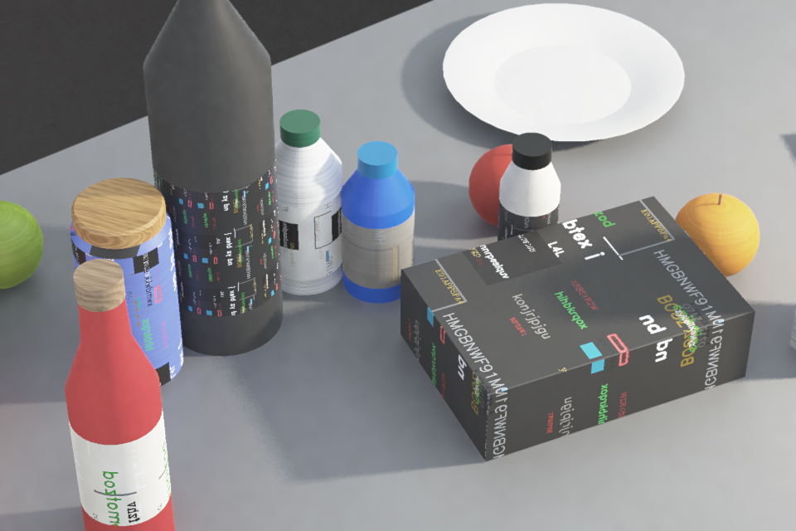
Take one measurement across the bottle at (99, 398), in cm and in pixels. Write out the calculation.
Actual size ≈ 5.9 cm
Opposite edges: (66, 402), (160, 392)
Size in the image = √((160 - 66)² + (402 - 392)²) = 95 px
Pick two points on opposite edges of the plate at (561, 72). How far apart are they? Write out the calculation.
Actual size ≈ 20.9 cm
Opposite edges: (444, 72), (683, 72)
Size in the image = 683 - 444 = 239 px
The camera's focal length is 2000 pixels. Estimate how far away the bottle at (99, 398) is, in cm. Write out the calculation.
Depth = focal length · actual size / size in the image = 2000 · 5.9 / 95 = 124.2 cm
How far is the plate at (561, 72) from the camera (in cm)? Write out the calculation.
Depth = focal length · actual size / size in the image = 2000 · 20.9 / 239 = 174.9 cm
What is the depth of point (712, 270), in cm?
147.1
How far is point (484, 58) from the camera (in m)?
1.781
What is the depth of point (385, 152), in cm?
148.5
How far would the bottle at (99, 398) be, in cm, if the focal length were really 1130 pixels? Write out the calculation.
Depth = focal length · actual size / size in the image = 1130 · 5.9 / 95 = 70.2 cm
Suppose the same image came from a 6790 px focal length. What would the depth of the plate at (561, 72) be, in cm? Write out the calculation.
Depth = focal length · actual size / size in the image = 6790 · 20.9 / 239 = 593.8 cm
